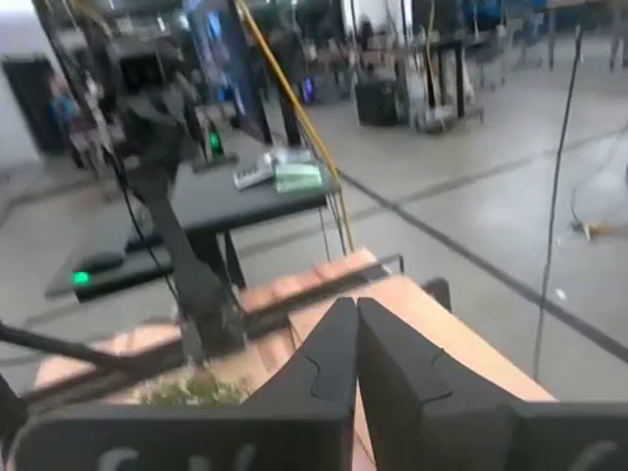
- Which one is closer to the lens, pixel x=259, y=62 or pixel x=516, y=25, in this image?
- Pixel x=259, y=62
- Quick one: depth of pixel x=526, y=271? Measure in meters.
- 2.29 m
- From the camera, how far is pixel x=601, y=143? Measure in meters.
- 3.62 m
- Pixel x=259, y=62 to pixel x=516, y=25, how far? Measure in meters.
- 5.85 m
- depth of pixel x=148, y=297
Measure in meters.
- 2.73 m
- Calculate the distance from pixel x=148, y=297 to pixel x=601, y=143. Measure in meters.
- 3.85 m
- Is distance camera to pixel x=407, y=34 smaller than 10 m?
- Yes
